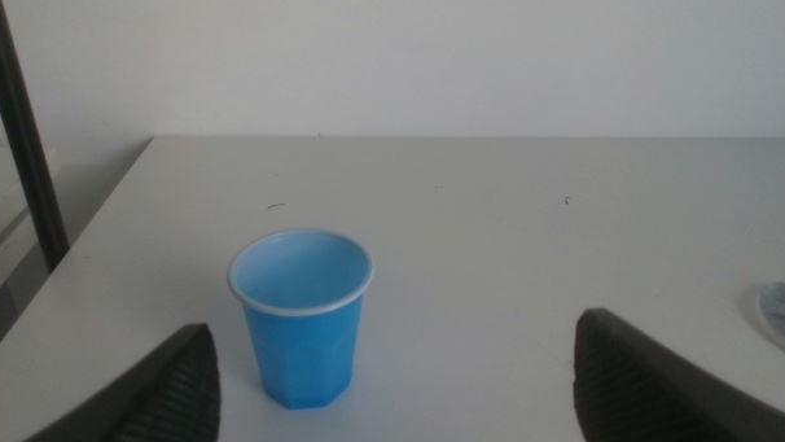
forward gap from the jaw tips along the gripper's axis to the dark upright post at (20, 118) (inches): 11.8
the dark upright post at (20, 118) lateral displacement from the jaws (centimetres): left by 25.1
